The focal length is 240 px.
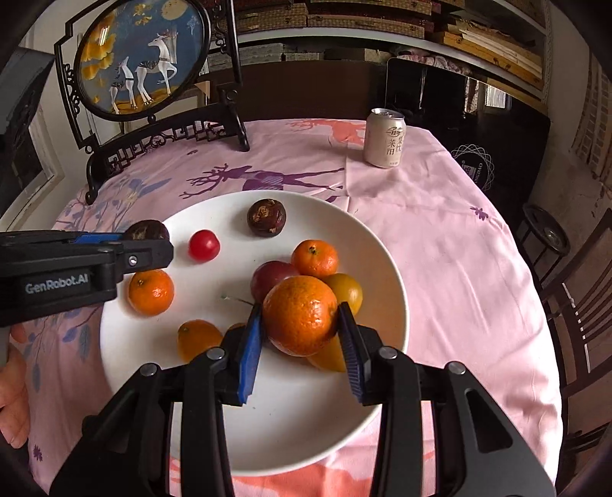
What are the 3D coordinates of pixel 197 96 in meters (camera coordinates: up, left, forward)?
(0.773, 0.532, 0.920)

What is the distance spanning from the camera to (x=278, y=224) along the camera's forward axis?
9.01 inches

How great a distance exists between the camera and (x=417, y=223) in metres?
0.25

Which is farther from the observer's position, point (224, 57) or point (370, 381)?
point (224, 57)

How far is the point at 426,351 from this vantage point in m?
0.15

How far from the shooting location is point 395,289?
0.540ft

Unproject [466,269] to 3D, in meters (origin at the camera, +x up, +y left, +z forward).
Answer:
(-0.021, -0.172, 0.203)

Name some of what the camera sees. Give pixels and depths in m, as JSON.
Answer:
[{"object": "pink deer-print cloth", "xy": [459, 249], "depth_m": 0.222}, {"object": "drink can", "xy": [384, 138], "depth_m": 0.312}, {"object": "tangerine", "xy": [300, 315], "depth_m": 0.102}, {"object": "red cherry tomato", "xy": [204, 245], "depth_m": 0.205}, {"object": "purple fruit", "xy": [270, 277], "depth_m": 0.166}, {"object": "white plate", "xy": [383, 260], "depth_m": 0.183}]

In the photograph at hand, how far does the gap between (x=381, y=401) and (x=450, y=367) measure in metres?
0.03

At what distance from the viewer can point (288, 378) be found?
14.8cm

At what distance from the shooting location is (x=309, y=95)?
0.90 metres

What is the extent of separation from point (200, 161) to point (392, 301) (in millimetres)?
400

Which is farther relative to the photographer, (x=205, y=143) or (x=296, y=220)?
(x=205, y=143)

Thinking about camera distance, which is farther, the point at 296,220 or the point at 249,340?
the point at 296,220

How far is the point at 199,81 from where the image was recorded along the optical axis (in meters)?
0.88

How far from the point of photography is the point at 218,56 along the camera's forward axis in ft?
2.75

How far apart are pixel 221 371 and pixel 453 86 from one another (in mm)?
2802

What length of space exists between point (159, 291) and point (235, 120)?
1.221 ft
